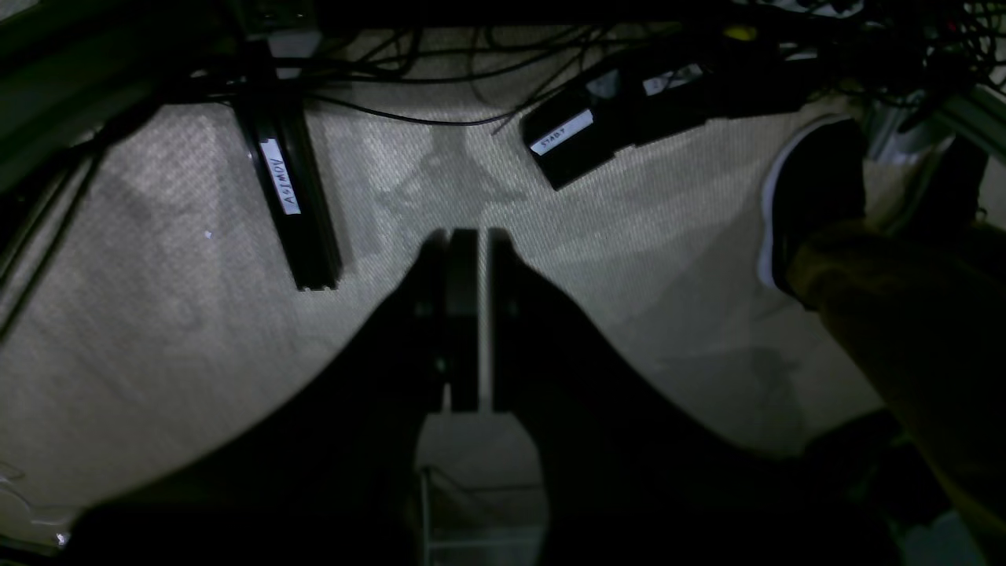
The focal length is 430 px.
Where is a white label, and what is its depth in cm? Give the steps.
Pixel: (270, 148)
Endpoints: (266, 140), (293, 213)
Apparent size = √((293 − 266)² + (213 − 140)²) = 78 px
Actual size ≈ 9.3 cm
Depth = focal length × actual size ÷ apparent size = 430 × 9.3 ÷ 78 = 51.3 cm
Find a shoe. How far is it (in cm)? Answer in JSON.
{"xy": [812, 191], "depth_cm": 58.1}
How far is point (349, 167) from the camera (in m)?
0.584
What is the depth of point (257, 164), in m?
0.509
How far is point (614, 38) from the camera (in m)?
0.514
